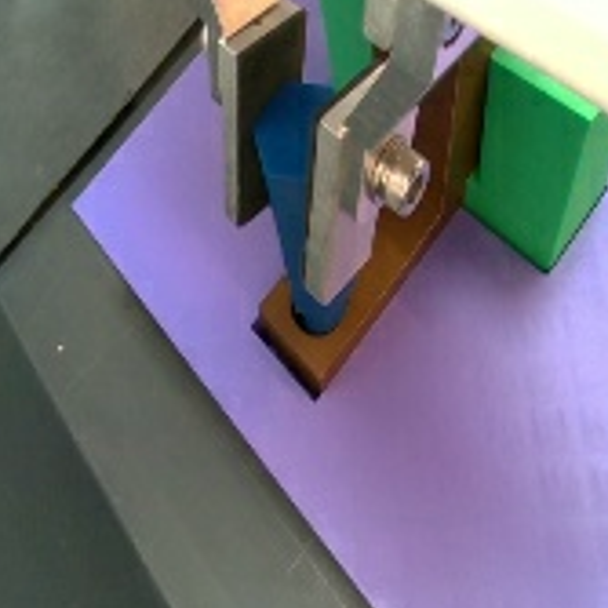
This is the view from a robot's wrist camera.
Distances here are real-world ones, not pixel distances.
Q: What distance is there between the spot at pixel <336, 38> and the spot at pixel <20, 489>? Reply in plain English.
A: Just about 178 mm.
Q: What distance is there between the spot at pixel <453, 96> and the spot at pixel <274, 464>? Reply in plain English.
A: Just about 100 mm.
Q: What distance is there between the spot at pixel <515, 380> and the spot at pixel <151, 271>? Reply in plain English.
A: Just about 137 mm.
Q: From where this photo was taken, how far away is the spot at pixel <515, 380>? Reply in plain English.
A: Depth: 183 mm.
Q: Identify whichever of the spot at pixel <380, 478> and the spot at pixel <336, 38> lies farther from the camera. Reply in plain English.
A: The spot at pixel <336, 38> is the more distant one.
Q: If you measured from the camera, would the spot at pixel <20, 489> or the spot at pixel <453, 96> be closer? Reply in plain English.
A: The spot at pixel <453, 96> is closest.
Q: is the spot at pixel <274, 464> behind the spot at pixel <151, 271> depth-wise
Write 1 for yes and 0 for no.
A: 0
